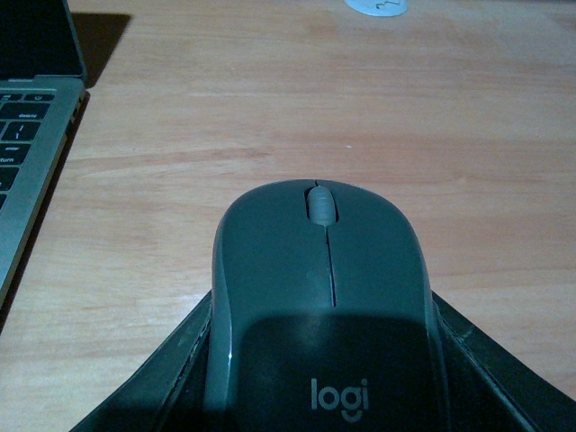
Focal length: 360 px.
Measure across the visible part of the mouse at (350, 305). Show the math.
Physical span ≈ 5.1 cm
Endpoints: (212, 305), (433, 305)
Apparent span = 433 - 212 = 221 px
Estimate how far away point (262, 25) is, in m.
0.33
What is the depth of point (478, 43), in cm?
34.7
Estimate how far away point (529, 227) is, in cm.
21.4
